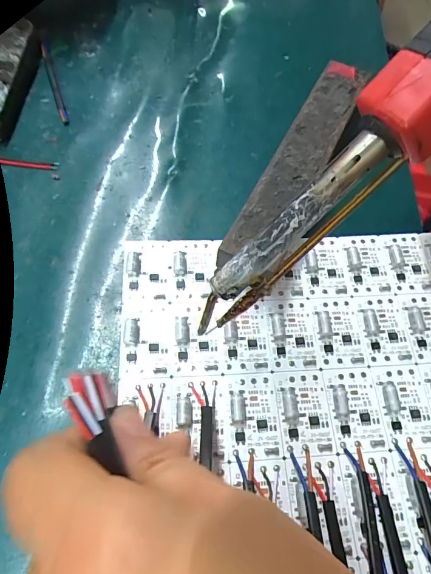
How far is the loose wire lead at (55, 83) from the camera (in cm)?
27.1
